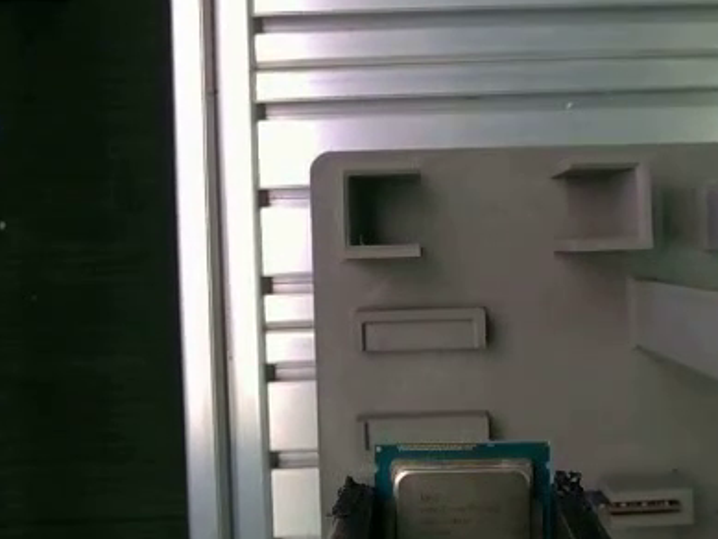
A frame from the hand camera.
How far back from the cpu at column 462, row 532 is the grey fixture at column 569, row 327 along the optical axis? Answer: About 17.7 centimetres.
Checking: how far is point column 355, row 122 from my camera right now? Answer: About 33.4 centimetres.
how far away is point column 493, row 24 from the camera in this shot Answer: About 32.9 centimetres.
